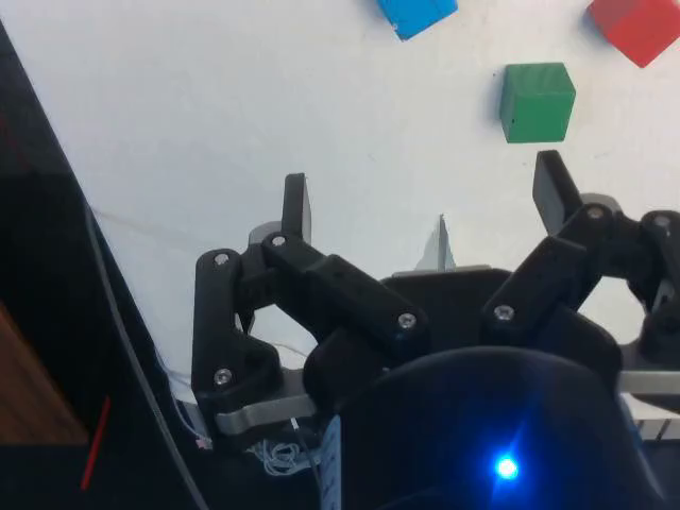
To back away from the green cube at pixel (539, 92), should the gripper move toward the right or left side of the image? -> left
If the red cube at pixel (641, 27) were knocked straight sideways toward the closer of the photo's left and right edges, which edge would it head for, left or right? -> right
